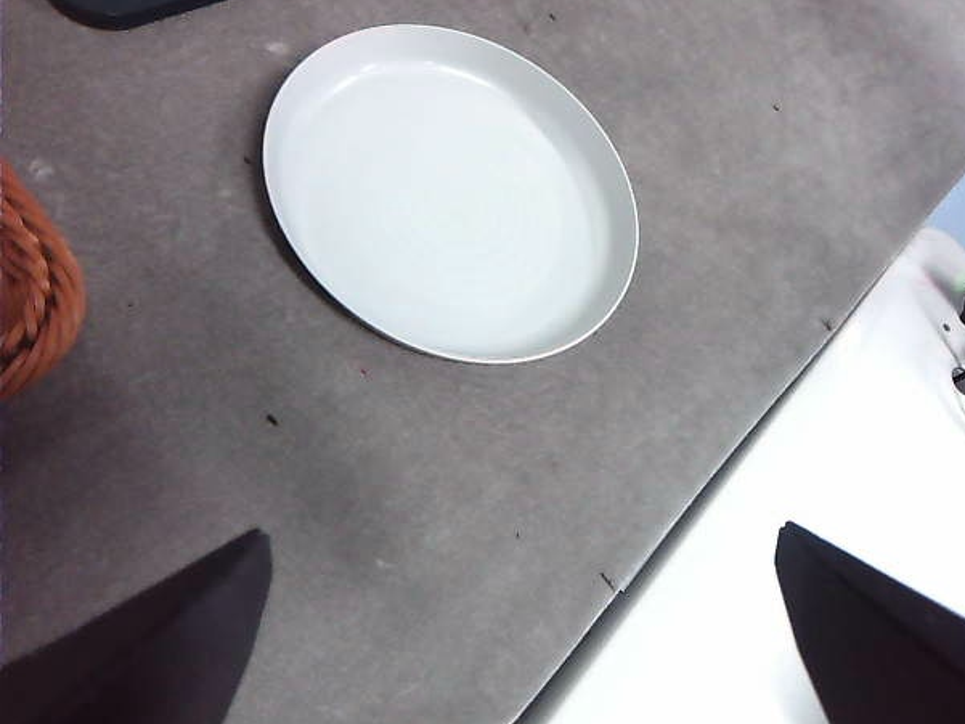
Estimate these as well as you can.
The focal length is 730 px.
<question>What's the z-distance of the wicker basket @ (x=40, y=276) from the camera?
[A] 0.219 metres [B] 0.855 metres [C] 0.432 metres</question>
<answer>[A]</answer>
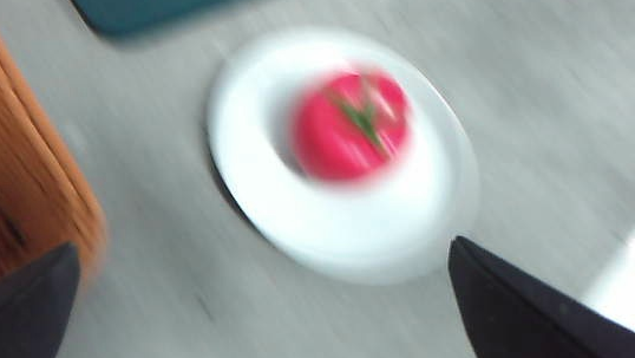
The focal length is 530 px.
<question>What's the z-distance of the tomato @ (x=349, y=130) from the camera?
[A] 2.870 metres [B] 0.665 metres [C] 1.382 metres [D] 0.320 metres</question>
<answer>[D]</answer>
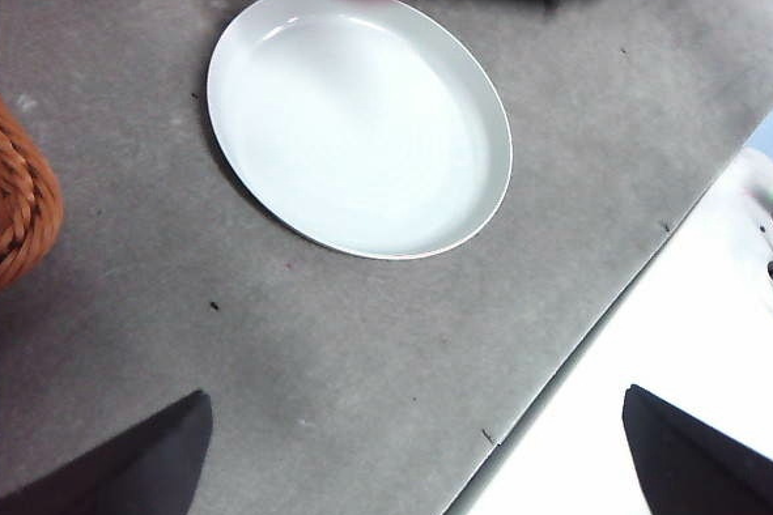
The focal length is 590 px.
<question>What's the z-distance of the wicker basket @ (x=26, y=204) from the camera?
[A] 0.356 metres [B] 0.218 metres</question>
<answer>[B]</answer>
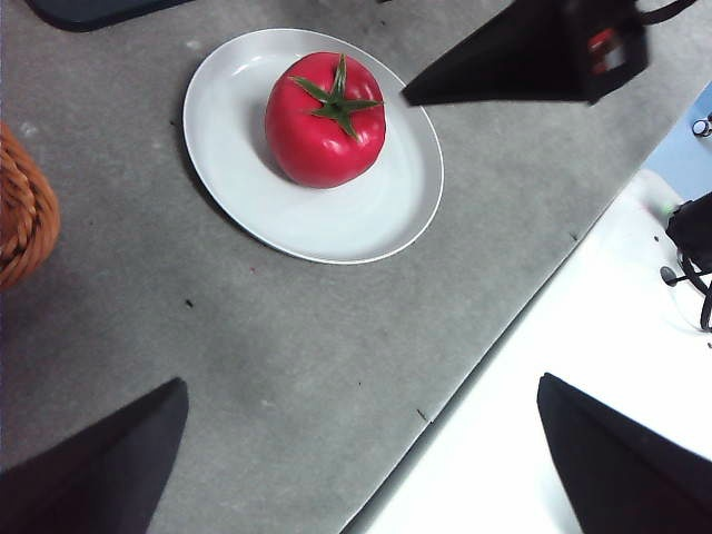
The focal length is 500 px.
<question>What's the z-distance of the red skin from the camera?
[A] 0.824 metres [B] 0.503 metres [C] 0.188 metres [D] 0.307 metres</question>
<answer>[D]</answer>
